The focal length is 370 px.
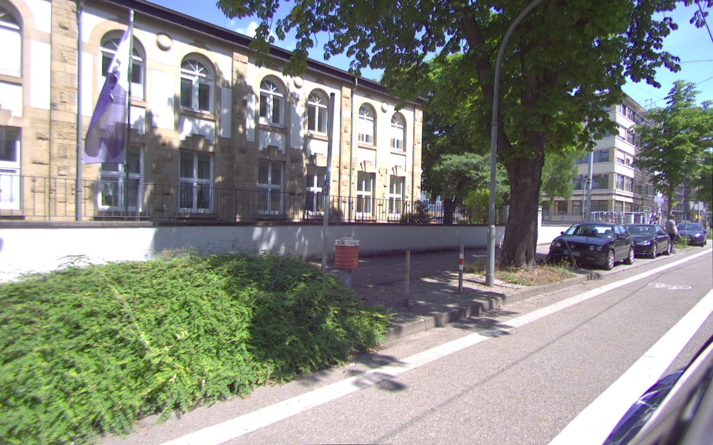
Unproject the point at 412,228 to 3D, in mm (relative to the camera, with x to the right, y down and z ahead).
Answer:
(2051, 342, 12501)

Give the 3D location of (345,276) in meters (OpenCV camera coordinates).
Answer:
(-0.13, 1.20, 7.93)

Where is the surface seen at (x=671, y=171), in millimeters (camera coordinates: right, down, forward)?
(17946, -2551, 20695)

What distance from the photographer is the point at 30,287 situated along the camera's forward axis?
324 cm

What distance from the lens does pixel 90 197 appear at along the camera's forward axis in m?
11.7

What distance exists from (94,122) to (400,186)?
1616 cm

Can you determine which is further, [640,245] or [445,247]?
[640,245]

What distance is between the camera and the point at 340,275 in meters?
8.06

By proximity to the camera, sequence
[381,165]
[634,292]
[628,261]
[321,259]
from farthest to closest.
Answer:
[381,165] > [628,261] > [634,292] > [321,259]

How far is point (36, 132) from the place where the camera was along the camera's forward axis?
1082cm

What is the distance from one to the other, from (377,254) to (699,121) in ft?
67.4

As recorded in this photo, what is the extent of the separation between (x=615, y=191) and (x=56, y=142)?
68.3 m

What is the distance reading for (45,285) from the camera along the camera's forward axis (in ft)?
10.9

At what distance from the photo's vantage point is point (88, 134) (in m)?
7.69

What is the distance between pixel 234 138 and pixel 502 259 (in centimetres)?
1076

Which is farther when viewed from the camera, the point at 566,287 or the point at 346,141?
the point at 346,141

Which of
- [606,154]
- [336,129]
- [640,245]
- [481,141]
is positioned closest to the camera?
[336,129]

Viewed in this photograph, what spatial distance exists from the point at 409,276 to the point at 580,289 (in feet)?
12.2

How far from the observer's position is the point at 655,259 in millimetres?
14313

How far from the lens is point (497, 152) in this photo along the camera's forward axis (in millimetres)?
7730

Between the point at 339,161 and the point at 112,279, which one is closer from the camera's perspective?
the point at 112,279

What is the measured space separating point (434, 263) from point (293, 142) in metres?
9.13

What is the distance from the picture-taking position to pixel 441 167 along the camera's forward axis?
84.1 feet
